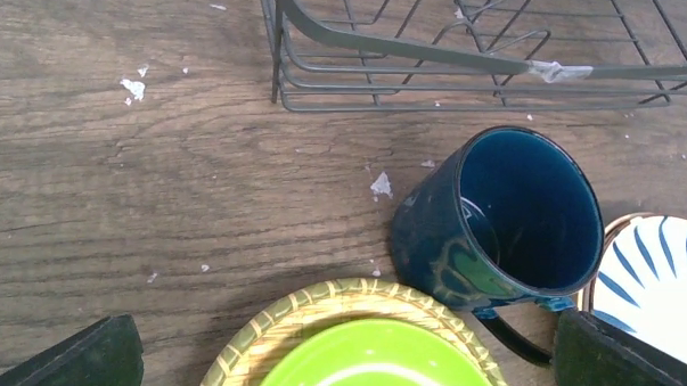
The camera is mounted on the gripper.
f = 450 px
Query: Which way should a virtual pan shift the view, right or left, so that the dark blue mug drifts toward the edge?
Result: left
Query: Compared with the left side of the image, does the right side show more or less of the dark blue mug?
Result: more
